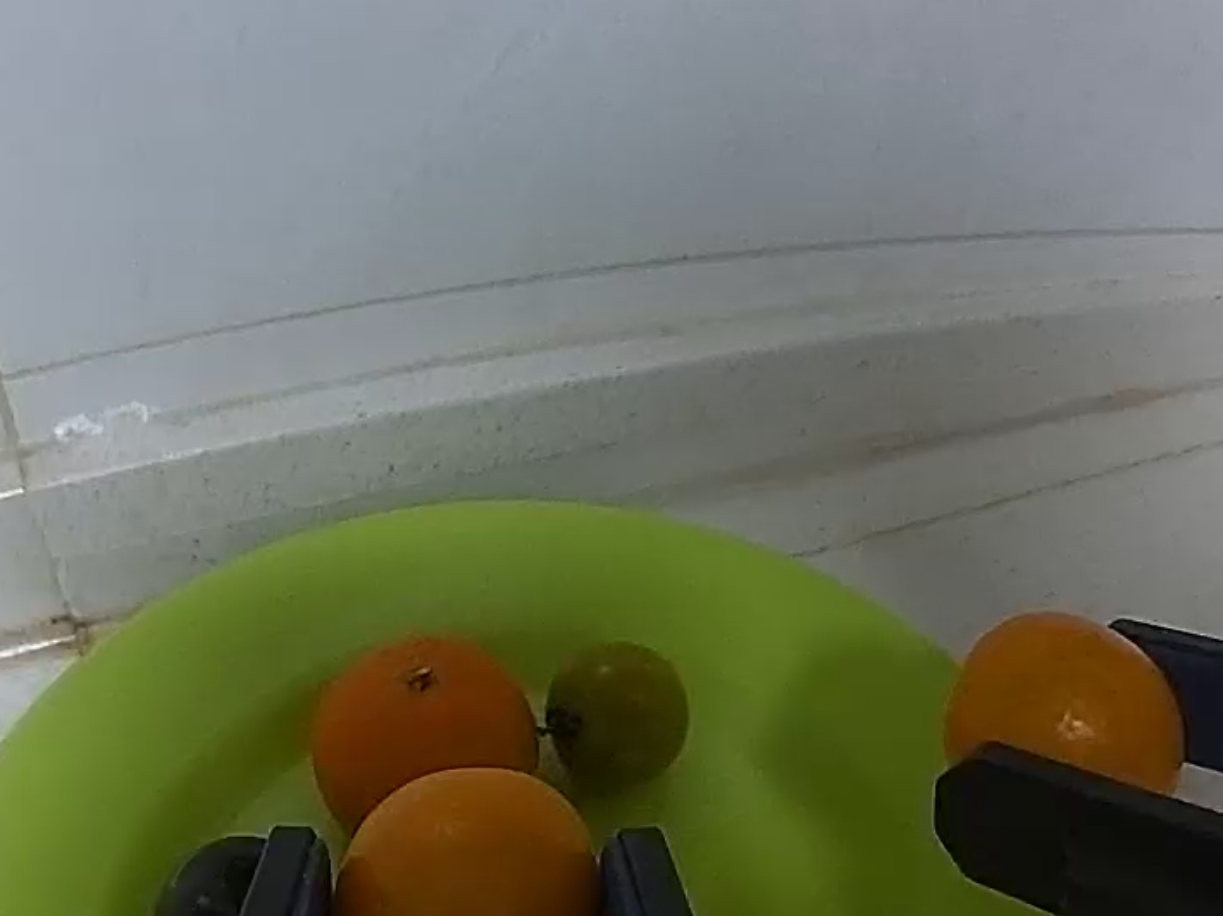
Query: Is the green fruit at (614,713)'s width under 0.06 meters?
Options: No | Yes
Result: Yes
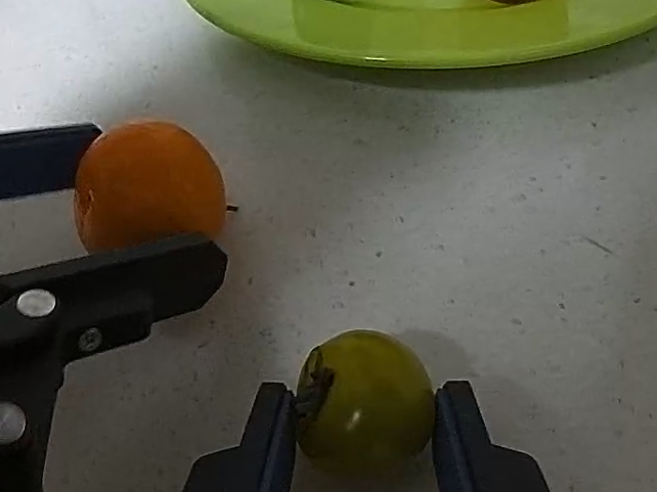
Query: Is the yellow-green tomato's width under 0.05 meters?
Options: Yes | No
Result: Yes
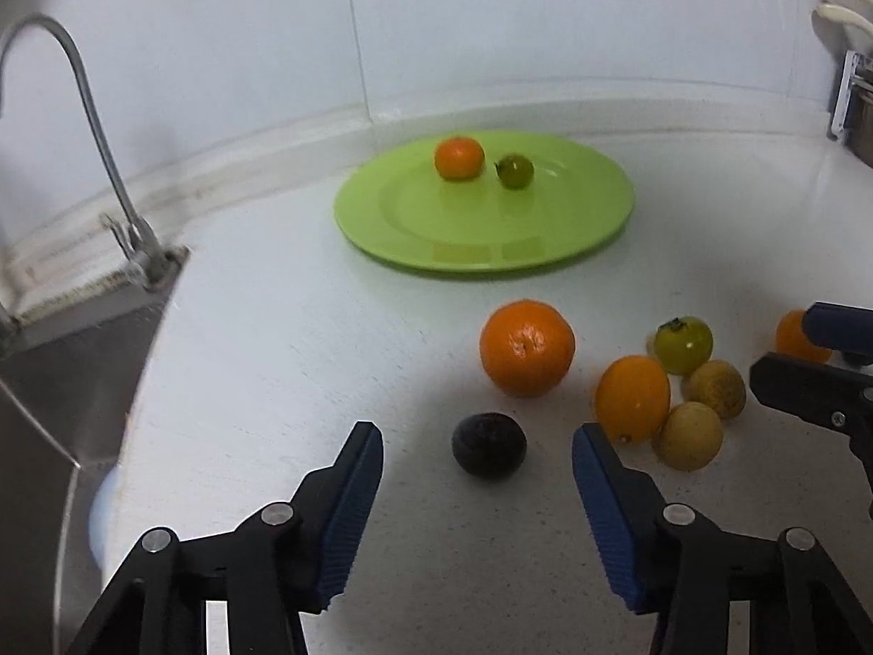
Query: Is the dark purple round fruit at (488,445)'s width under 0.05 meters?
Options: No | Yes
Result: Yes
